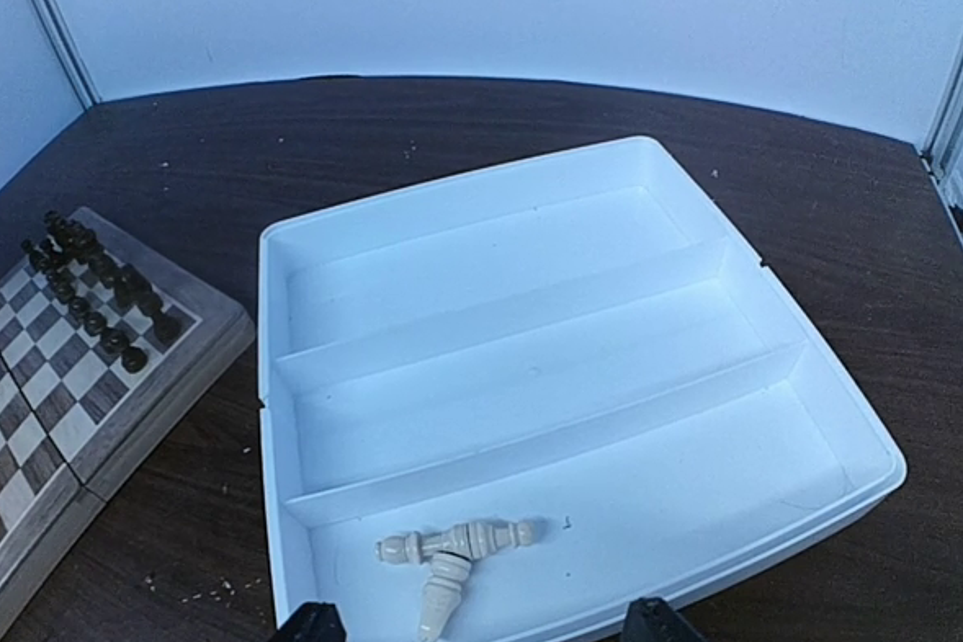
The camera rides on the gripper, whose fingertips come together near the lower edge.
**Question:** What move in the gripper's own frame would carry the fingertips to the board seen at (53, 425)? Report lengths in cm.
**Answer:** 26.0 left, 7.1 down, 16.1 forward

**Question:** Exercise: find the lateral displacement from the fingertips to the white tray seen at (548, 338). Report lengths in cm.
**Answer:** 3.8 right

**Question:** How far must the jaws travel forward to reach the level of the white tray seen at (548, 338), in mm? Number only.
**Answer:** 212

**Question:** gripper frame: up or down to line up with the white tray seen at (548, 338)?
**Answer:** down

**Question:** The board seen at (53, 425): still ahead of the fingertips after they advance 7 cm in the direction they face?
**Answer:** yes

